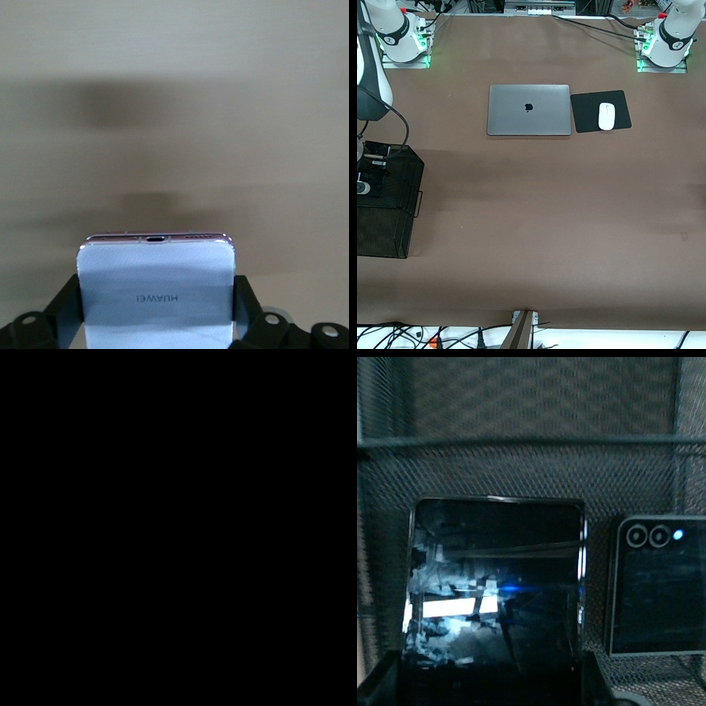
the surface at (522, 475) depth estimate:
19.6 cm
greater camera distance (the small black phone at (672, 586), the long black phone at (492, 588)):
The small black phone
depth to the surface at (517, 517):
16.4 cm
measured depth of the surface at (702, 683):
29.7 cm
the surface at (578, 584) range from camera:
15.6 cm
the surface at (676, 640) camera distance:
21.6 cm
